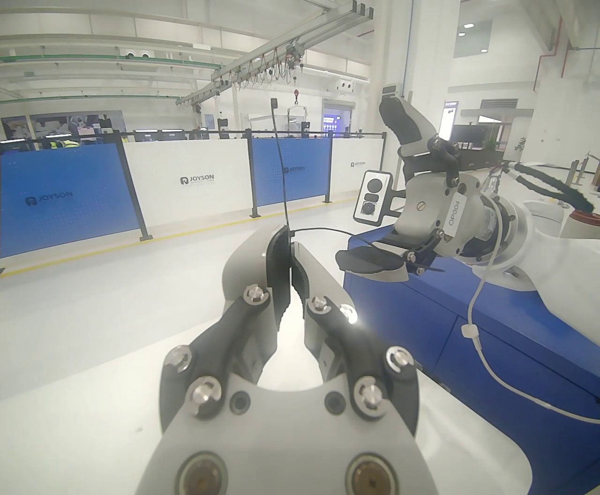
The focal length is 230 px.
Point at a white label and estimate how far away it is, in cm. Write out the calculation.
Pixel: (459, 200)
Opposite edges: (448, 235), (461, 194)
Size in pixels = √((461 − 448)² + (235 − 194)²) = 43 px
True size ≈ 4.4 cm
Depth = focal length × true size / size in pixels = 230 × 4.4 / 43 = 23.5 cm
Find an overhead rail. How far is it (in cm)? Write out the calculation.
Pixel: (273, 61)
Opposite edges: (267, 43), (287, 79)
Size in pixels = √((287 − 267)² + (79 − 43)²) = 41 px
True size ≈ 96.6 cm
Depth = focal length × true size / size in pixels = 230 × 96.6 / 41 = 541.9 cm
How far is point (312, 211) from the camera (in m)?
3.560
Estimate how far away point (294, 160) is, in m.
3.344
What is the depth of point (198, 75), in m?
5.857
